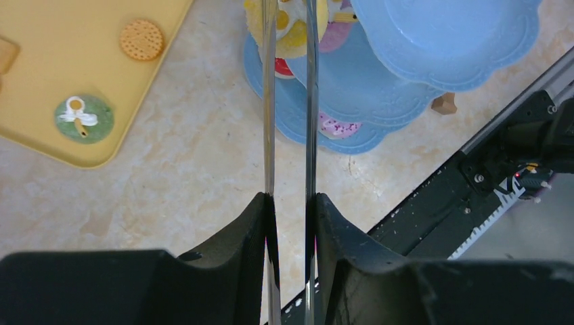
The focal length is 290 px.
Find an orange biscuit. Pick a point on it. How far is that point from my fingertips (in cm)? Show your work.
Where the fingertips would meet: pixel (291, 200), depth ~ 14.9 cm
Orange biscuit: pixel (141, 39), depth ~ 34.0 cm
Ahead = object depth - fingertip depth = 34.0 - 14.9 = 19.1 cm
Right of the fingertips ~ -17.6 cm
Down from the fingertips ~ -16.4 cm
Total distance = sqrt(ahead**2 + right**2 + down**2) = sqrt(19.1**2 + (-17.6)**2 + (-16.4)**2) = 30.7 cm
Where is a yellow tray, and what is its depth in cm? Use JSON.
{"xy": [40, 74], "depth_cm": 33.0}
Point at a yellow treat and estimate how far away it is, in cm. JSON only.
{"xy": [292, 34], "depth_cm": 17.0}
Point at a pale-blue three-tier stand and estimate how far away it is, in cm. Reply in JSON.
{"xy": [433, 40], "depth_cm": 20.2}
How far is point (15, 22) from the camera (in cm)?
32.3
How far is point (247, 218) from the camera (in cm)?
10.8
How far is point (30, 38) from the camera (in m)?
0.327
